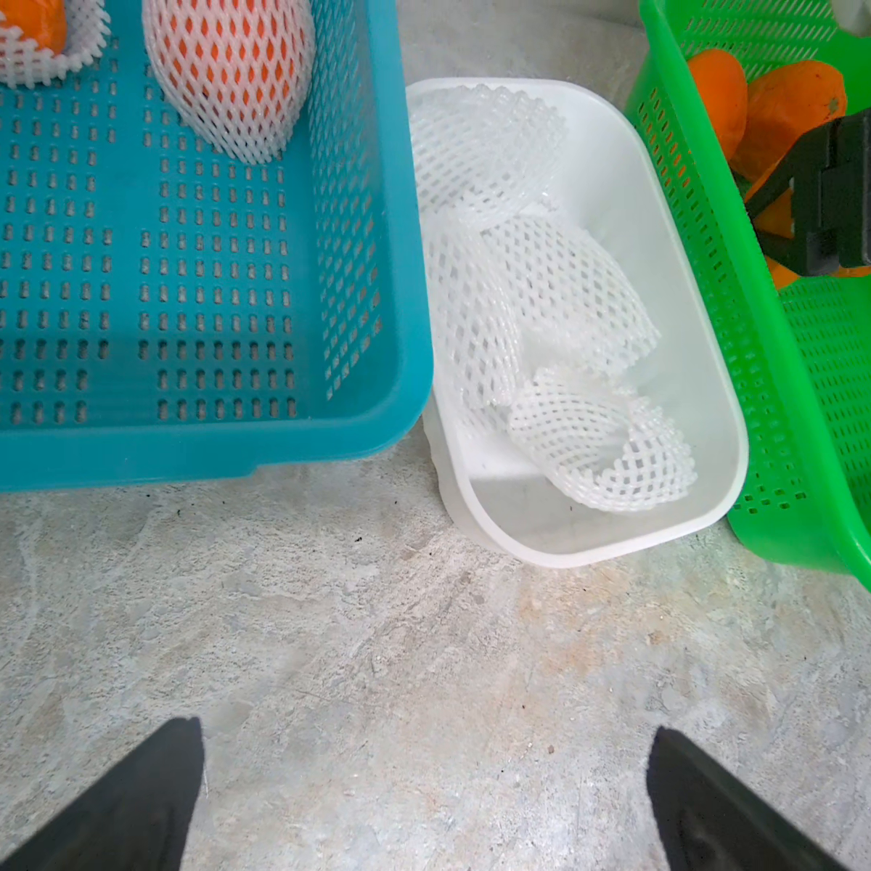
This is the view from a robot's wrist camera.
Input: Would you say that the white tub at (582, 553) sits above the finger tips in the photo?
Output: Yes.
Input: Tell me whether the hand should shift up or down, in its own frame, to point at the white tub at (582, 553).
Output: Down.
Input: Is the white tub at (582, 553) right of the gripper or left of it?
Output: right
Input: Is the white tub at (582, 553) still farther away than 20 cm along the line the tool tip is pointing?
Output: No.
